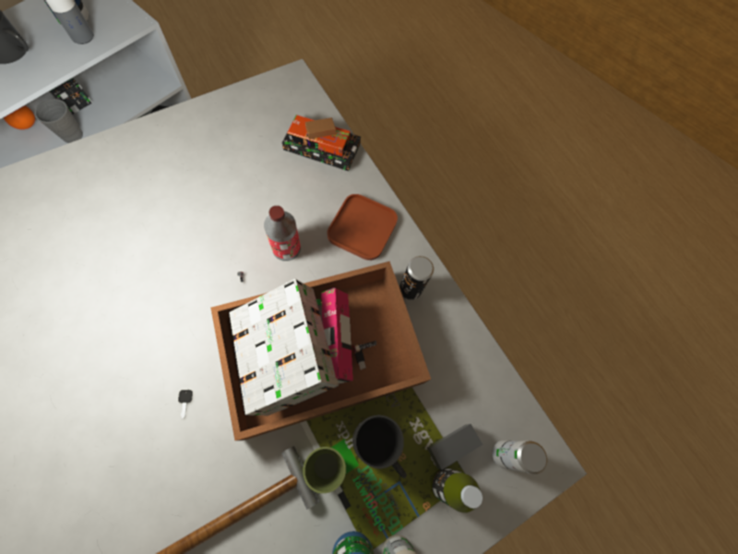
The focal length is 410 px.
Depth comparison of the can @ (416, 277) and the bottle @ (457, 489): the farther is the can.
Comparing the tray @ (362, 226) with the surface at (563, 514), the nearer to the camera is the tray @ (362, 226).
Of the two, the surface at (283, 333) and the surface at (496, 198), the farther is the surface at (496, 198).
